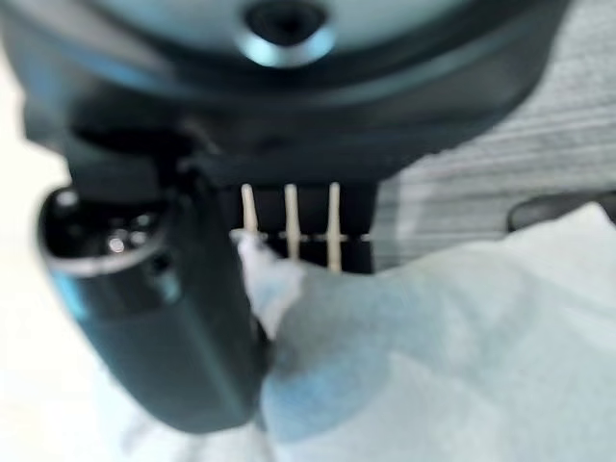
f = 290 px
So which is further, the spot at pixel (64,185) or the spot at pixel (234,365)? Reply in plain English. It would be the spot at pixel (234,365).
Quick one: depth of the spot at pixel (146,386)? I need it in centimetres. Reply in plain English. It's about 7.3 cm away.
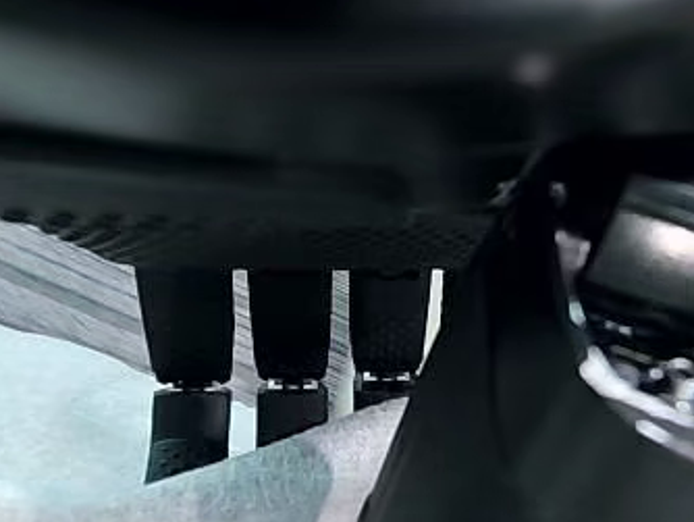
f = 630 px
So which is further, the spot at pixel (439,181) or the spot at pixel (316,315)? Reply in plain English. It would be the spot at pixel (316,315).
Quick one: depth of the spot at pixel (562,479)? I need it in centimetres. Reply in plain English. It's about 6.4 cm away.
